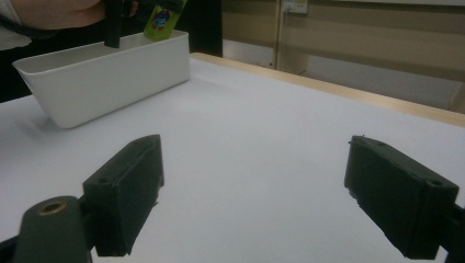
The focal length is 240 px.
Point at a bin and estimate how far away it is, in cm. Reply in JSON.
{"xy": [111, 82], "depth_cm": 38.2}
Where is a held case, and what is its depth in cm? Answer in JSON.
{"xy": [160, 18], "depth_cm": 44.0}
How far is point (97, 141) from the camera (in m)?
0.342
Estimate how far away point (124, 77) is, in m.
0.395
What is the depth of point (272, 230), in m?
0.221
